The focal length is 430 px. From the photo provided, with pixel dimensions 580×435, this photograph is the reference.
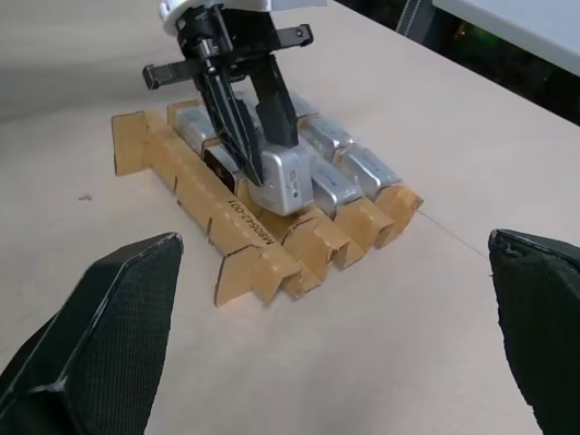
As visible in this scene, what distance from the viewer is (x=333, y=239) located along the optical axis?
282 millimetres

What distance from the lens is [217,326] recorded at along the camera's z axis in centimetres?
26.1

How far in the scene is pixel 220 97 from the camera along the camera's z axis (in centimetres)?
24.7

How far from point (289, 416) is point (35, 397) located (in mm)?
195

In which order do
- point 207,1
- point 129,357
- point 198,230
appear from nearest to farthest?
1. point 129,357
2. point 207,1
3. point 198,230

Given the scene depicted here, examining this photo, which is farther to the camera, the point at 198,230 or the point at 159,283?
the point at 198,230

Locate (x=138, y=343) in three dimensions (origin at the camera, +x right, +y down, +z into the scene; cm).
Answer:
(-2.6, 2.2, 7.5)

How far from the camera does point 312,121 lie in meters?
0.364

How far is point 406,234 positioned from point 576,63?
1.864 feet

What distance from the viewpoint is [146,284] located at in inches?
3.15

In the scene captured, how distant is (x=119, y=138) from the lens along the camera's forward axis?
309 mm

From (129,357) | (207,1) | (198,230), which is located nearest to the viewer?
(129,357)

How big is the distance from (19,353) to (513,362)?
8.6 cm

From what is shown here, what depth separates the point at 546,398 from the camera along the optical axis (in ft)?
0.243

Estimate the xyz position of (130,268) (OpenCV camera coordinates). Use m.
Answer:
(-0.027, 0.009, 0.075)

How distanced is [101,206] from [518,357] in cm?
29.1

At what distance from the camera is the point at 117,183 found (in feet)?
1.081

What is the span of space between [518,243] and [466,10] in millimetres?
840

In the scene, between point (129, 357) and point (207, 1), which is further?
point (207, 1)

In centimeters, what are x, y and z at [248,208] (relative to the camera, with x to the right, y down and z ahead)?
(-2.7, -0.7, 29.1)

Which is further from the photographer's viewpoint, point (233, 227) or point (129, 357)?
point (233, 227)

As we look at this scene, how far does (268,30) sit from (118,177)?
6.44 inches

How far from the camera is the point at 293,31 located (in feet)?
0.913
